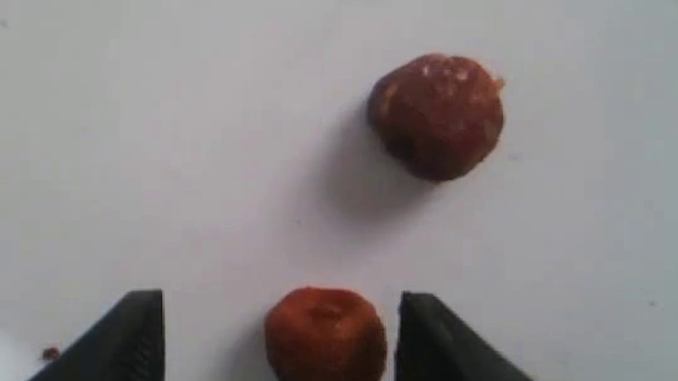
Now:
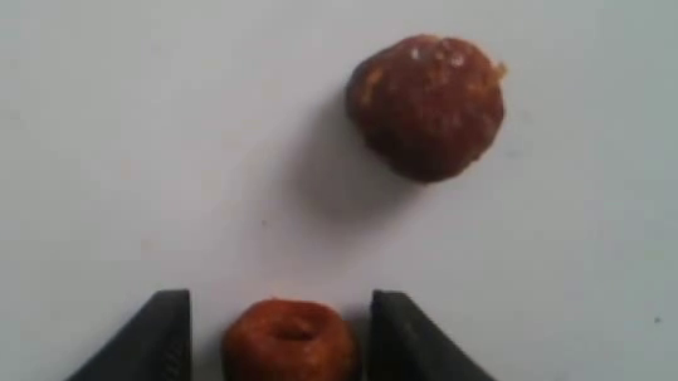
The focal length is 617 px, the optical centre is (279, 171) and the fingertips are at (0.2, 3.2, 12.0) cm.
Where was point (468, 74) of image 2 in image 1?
[471, 87]
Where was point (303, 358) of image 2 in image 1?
[335, 335]
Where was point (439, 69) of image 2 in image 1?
[446, 83]
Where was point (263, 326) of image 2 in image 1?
[300, 308]
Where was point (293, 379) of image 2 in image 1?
[327, 352]
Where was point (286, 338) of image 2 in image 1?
[320, 318]
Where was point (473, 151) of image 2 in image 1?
[479, 154]
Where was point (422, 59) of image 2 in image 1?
[431, 75]
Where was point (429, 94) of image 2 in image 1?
[438, 105]
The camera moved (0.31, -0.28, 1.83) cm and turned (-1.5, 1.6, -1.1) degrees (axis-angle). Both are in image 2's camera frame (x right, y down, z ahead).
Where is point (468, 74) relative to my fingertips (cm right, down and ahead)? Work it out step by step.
In image 1: (471, 87)
Lens distortion: small
Without the rotation = (471, 87) rotated by (1.5, -1.6, 1.1) degrees = (455, 75)
Shift in x = 455 − 468 = -13 px
Pixels from centre = 455 − 279 = 176 px
Depth = (focal length × move right − pixels from centre × move ahead) ÷ shift = (617 × 0.31 − 176 × 1.83) ÷ (-13) = (191.27 − 322.08) ÷ (-13) = -130.81 ÷ (-13) = 10.1 cm
Right of the camera = (x − centre x) × depth ÷ focal length = (468 − 279) × 10.1 ÷ 617 = 3.1 cm
Down from the camera = (y − centre y) × depth ÷ focal length = (74 − 171) × 10.1 ÷ 617 = -1.6 cm
From the fingertips = (right, down, depth) − fingertips = (3.1, -1.6, 10.1) − (0.2, 3.2, 12.0) = (2.9, -4.8, -1.9) cm
Would the fingertips close on that exact spot? no
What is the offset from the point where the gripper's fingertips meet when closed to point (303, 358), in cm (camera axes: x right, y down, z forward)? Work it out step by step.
In image 1: (335, 335)
Lens distortion: small
Without the rotation = (335, 335) rotated by (1.5, -1.6, 1.1) degrees = (314, 318)
Shift in y = 318 − 358 = -40 px
Pixels from centre = 318 − 171 = 147 px
Depth = (focal length × move down − pixels from centre × move ahead) ÷ shift = (617 × (-0.28) − 147 × 1.83) ÷ (-40) = (-172.76 − 269.01) ÷ (-40) = -441.77 ÷ (-40) = 11.0 cm
Right of the camera = (x − centre x) × depth ÷ focal length = (303 − 279) × 11.0 ÷ 617 = 0.4 cm
Down from the camera = (y − centre y) × depth ÷ focal length = (358 − 171) × 11.0 ÷ 617 = 3.3 cm
From the fingertips = (right, down, depth) − fingertips = (0.4, 3.3, 11.0) − (0.2, 3.2, 12.0) = (0.2, 0.1, -1.0) cm
Would the fingertips close on that exact spot? yes
